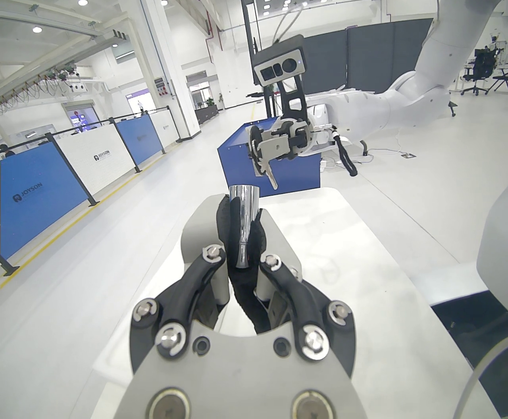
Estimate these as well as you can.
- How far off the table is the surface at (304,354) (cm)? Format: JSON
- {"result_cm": 30.5}
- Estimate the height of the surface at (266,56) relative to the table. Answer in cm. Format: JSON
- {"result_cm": 41.1}
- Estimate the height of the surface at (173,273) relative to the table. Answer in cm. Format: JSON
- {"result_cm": 2.6}
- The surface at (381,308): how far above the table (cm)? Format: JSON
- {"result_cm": 0.0}
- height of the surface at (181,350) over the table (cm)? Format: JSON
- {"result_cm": 31.2}
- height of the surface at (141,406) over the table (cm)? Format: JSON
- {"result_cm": 31.2}
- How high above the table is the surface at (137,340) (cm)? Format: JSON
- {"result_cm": 31.1}
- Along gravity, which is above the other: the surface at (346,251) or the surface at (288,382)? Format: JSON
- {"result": "surface at (288,382)"}
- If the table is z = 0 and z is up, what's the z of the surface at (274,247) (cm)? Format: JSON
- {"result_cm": 30.4}
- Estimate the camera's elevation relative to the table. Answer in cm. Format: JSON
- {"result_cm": 37.2}
